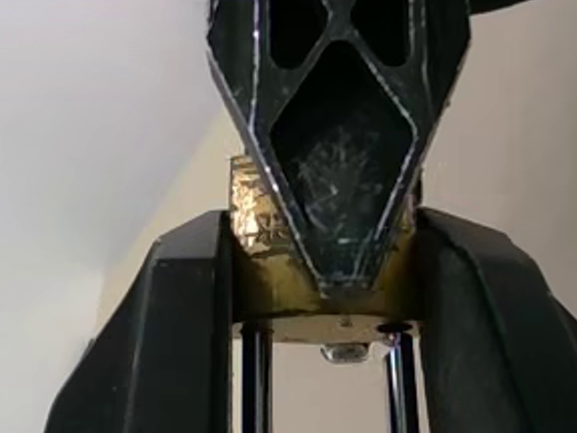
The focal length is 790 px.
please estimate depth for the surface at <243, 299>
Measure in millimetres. I'd say 87 mm.
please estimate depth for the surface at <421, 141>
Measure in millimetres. I'd say 80 mm.
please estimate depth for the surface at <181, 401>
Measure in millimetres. I'd say 64 mm.
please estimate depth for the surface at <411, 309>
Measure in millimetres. I'd say 88 mm.
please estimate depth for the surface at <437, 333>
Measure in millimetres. I'd say 85 mm.
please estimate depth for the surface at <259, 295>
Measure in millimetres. I'd say 87 mm.
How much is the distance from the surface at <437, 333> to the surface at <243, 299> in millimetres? My estimate is 21 mm.
